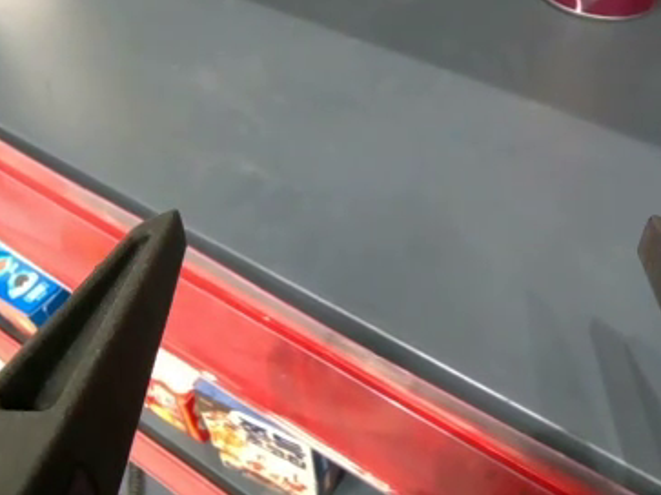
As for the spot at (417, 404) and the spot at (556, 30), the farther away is the spot at (556, 30).
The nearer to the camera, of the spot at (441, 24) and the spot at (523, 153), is the spot at (523, 153).
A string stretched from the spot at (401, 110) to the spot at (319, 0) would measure 0.102 m.
